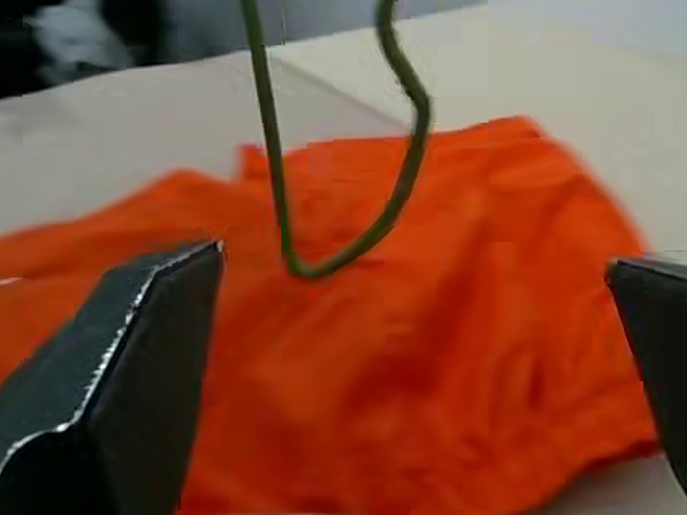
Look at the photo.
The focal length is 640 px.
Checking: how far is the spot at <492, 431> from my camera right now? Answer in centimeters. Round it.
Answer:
approx. 23 cm
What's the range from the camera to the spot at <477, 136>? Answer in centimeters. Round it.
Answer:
approx. 44 cm
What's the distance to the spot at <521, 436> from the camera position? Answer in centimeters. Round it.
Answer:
approx. 23 cm
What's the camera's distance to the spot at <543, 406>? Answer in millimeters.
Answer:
approx. 237 mm
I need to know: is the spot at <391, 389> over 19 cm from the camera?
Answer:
yes
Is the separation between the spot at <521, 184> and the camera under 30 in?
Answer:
yes
